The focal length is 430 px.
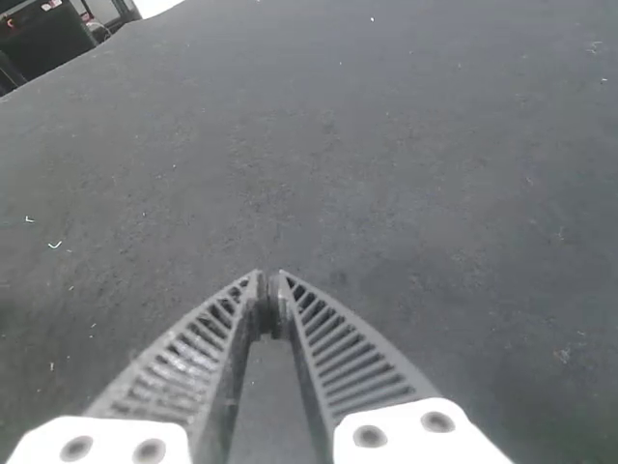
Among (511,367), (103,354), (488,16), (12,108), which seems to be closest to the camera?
(511,367)

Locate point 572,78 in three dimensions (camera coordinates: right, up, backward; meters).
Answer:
(0.140, 0.085, -0.241)

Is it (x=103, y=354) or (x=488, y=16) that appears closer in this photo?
(x=103, y=354)

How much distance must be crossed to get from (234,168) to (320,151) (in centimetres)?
5.5

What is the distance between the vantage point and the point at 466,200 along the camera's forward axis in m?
0.214

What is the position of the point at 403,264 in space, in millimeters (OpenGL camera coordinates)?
(40, -15, -203)

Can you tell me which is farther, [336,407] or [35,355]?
[35,355]

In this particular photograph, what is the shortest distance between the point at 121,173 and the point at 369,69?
7.08 inches

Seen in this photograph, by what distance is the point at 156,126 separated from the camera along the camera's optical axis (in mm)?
312

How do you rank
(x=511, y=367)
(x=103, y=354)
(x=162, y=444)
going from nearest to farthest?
1. (x=162, y=444)
2. (x=511, y=367)
3. (x=103, y=354)

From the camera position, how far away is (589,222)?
0.192m

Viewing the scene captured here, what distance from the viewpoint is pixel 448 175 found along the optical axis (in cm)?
22.6

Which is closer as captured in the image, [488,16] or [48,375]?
[48,375]

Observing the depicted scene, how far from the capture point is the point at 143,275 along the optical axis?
0.784ft

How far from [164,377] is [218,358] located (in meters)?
0.012

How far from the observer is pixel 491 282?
0.188 meters

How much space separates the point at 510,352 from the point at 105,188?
25.6 centimetres

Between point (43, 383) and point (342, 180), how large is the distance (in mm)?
184

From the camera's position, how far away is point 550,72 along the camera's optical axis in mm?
248

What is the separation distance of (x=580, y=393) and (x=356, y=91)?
206 millimetres

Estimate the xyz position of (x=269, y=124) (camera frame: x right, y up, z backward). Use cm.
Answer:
(-3.2, 7.0, -28.4)

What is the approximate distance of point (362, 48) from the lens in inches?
11.98

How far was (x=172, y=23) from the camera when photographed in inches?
15.44
